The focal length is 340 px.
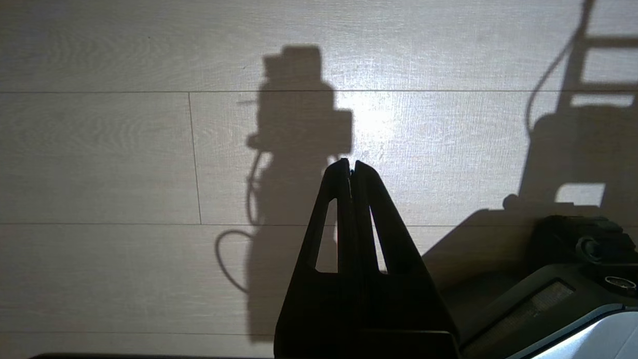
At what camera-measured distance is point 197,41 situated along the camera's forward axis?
0.46 m

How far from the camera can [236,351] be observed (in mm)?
577

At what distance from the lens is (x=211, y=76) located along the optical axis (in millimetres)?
472

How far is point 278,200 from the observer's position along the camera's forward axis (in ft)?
1.67

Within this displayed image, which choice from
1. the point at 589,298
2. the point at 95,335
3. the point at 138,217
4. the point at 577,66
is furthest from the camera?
the point at 95,335

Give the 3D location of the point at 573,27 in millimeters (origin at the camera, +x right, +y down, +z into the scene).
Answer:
(332, -197, 444)

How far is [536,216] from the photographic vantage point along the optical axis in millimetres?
502

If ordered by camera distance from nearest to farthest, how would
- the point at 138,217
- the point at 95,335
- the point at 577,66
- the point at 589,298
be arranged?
1. the point at 589,298
2. the point at 577,66
3. the point at 138,217
4. the point at 95,335

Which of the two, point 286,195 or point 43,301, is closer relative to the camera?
point 286,195

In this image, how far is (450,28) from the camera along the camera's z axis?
449 millimetres

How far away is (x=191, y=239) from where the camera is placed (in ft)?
1.74

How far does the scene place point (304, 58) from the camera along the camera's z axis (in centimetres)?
46.3

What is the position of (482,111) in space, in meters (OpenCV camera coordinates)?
(0.227, -0.094, 0.472)

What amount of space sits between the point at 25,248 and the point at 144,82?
1.130ft

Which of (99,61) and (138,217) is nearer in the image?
(99,61)

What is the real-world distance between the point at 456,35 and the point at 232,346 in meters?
0.59

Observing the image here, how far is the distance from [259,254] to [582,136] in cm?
49.7

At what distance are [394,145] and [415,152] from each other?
1.27 inches

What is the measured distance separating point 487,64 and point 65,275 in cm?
71.9

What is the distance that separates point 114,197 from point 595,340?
0.60 metres

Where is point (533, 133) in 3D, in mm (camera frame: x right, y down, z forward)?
(302, -65, 476)

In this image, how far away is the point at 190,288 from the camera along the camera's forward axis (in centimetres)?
55.0

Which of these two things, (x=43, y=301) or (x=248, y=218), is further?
(x=43, y=301)
